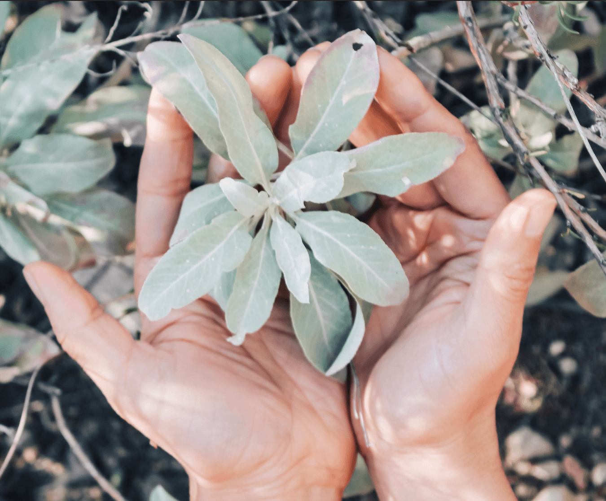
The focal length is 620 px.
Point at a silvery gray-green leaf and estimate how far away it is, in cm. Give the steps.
Location: (235, 114)
Edge pixels: (191, 36), (268, 185)
Size in the image = √((268 - 191)² + (185 - 36)²) = 168 px
True size ≈ 6.5 cm
Distance = focal length × true size / size in the image = 620 × 6.5 / 168 = 24.0 cm
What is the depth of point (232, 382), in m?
0.267
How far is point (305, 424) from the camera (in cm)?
28.3
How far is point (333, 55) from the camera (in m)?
0.241
